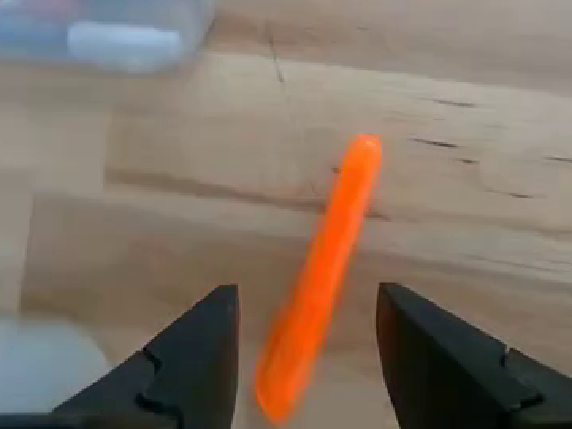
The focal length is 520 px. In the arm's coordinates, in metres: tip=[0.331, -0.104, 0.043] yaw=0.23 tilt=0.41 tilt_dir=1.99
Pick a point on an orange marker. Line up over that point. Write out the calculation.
Orange marker: at (317, 282)
Where the gripper would land: (313, 283)
Error right in the picture ≈ 0.001 m
Error up in the picture ≈ 0.000 m
Picture right, in the arm's axes = (cos(yaw), sin(yaw)) = (cos(0.23), sin(0.23)) = (0.974, 0.228)
Picture up, in the arm's axes = (-sin(yaw), cos(yaw)) = (-0.228, 0.974)
Move = error right * picture right + error up * picture up = 0.001 * (0.974, 0.228) + 0.000 * (-0.228, 0.974) = (0.001, 0.000) m
New position = tip + move = (0.331, -0.104) + (0.001, 0.000) = (0.332, -0.104) m
Distance to move = sqrt(0.001^2 + 0.000^2) = 0.001 m
Lined up before the move (within 0.02 m)? 0.001 < 0.02, so yes
